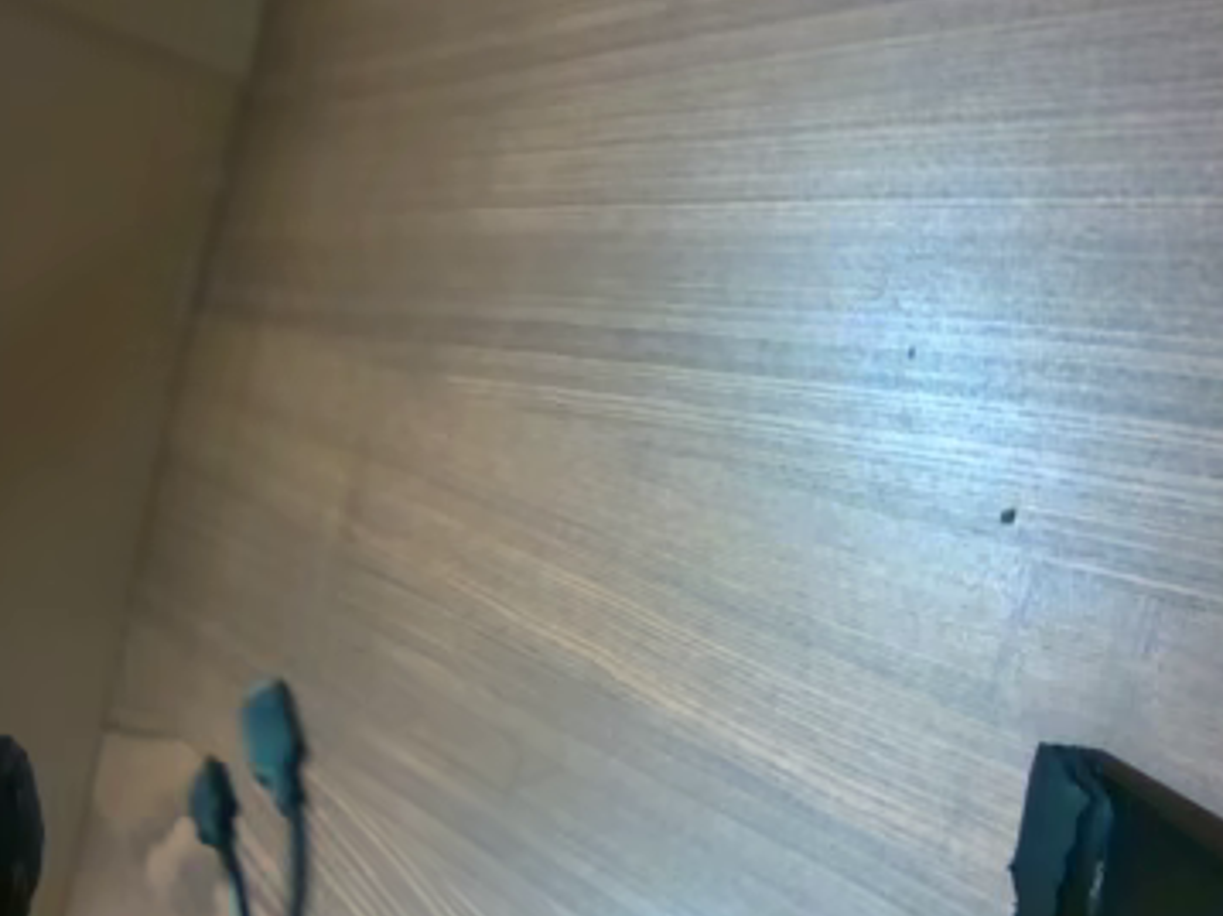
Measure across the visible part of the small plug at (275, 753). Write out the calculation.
Real span: about 7.6 cm
Opposite edges: (260, 688), (291, 814)
Span in pixels = sqrt((291 - 260)^2 + (814 - 688)^2) = 130 px
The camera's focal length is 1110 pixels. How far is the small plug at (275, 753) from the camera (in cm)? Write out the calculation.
Distance = focal length * real span / span in pixels = 1110 * 7.6 / 130 = 64.9 cm
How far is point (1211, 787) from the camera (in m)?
0.290
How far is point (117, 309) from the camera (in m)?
0.769
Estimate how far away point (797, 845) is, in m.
0.376
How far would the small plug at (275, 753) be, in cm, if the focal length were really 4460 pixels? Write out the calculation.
Distance = focal length * real span / span in pixels = 4460 * 7.6 / 130 = 260.7 cm
